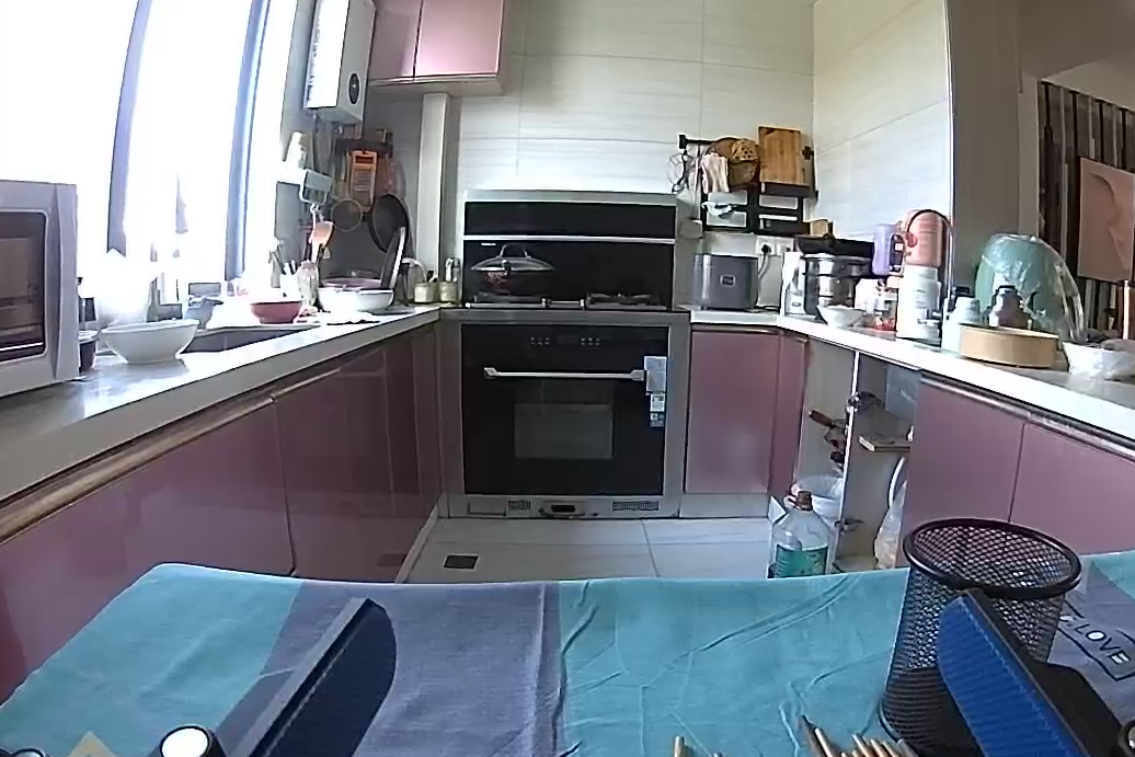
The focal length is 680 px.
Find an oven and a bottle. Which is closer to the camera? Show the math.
Oven: at (570, 406), depth: about 238.1 cm
Bottle: at (801, 540), depth: about 183.1 cm
Compare the depths: 183.1 < 238.1
Closer to the camera: bottle
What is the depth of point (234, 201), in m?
1.837
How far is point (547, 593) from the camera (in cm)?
37.9
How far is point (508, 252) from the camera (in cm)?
261.2
